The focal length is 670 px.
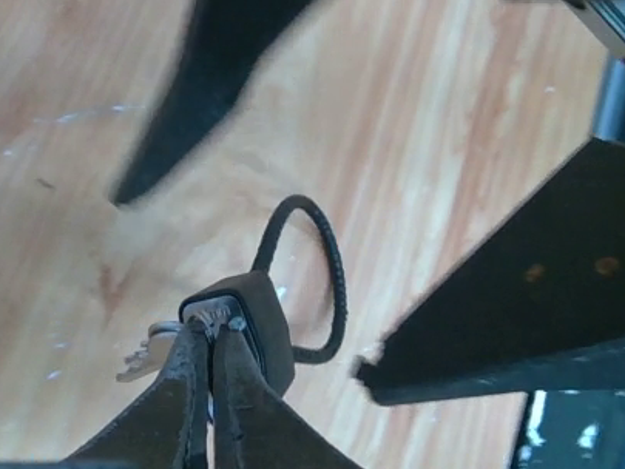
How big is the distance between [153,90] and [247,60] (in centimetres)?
18.3

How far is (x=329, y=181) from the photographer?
11.70 inches

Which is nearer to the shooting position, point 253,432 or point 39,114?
point 253,432

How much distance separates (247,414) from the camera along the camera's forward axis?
9.3 centimetres

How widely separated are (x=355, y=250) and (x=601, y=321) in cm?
18.0

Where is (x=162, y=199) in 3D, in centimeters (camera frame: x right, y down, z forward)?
(-5.9, -1.4, 25.9)

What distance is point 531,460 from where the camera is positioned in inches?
12.94

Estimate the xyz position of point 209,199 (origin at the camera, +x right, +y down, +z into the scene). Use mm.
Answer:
(-42, -14, 268)

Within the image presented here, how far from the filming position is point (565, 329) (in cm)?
12.5

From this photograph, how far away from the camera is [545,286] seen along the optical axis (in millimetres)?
136

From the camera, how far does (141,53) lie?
264 millimetres

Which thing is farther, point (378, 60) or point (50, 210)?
point (378, 60)

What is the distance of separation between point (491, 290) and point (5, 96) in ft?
0.61

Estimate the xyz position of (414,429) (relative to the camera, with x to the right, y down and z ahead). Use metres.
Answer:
(0.044, 0.086, 0.300)

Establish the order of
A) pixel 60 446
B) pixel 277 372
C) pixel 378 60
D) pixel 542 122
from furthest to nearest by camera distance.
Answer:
pixel 542 122 > pixel 378 60 > pixel 60 446 > pixel 277 372

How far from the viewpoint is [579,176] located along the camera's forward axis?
0.15 meters

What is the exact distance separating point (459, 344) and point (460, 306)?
0.033 feet

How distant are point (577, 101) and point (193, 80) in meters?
0.33

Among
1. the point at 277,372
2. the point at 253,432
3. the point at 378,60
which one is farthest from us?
the point at 378,60

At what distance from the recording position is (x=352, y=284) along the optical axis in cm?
29.5

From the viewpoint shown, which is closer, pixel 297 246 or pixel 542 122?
pixel 297 246

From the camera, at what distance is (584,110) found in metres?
0.38

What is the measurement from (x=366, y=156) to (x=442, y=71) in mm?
65
